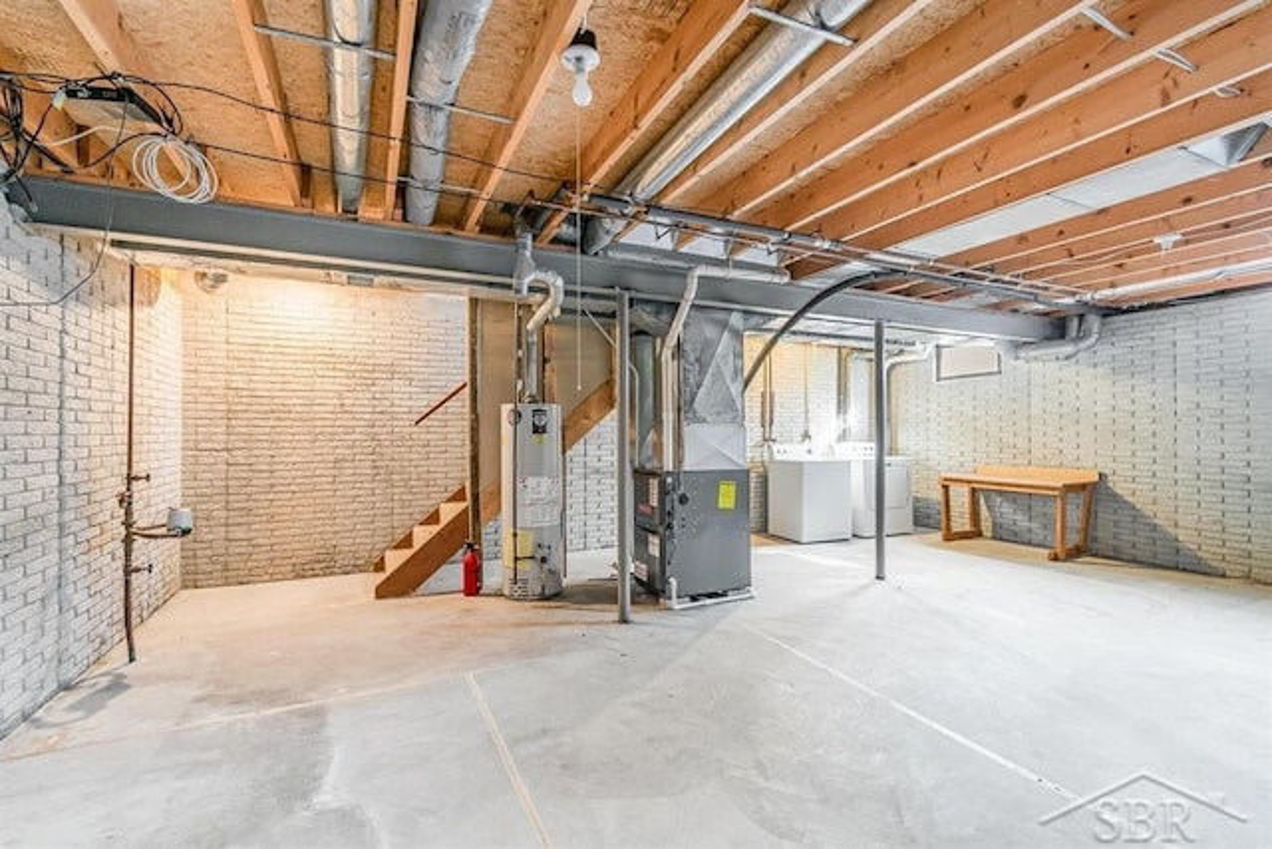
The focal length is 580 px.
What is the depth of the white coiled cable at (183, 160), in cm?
251.4
